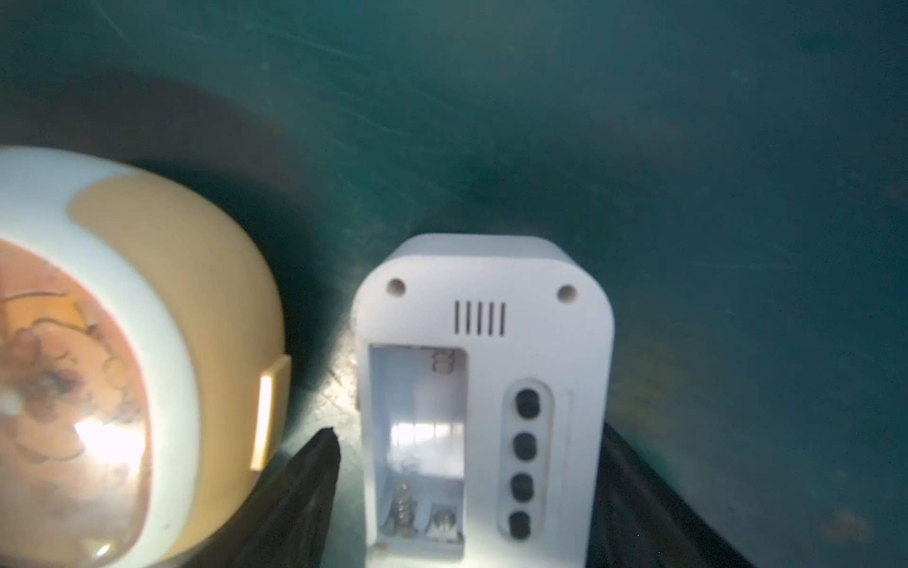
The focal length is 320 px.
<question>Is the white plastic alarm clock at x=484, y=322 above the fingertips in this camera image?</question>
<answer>Yes.</answer>
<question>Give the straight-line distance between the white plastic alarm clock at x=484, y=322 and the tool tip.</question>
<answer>The fingertips are 2.1 inches from the white plastic alarm clock at x=484, y=322.</answer>
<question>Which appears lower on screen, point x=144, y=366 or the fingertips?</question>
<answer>The fingertips are lower in the photo.</answer>
